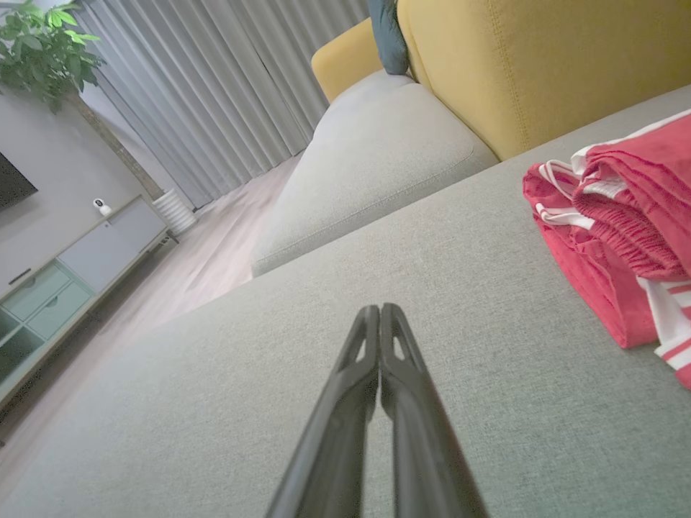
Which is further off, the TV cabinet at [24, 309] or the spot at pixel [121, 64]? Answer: the spot at pixel [121, 64]
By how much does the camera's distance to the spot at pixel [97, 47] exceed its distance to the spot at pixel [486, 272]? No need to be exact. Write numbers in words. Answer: three hundred twenty-six centimetres
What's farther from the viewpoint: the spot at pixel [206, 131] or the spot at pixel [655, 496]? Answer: the spot at pixel [206, 131]
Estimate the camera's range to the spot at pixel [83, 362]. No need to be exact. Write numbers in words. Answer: one hundred ninety-nine centimetres
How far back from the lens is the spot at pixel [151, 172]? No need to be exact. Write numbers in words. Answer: three hundred eighty-one centimetres
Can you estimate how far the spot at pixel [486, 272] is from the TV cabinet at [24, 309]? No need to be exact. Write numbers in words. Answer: two hundred fifty-five centimetres
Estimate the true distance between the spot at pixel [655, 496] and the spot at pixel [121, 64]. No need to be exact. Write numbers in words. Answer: four hundred fifty-nine centimetres
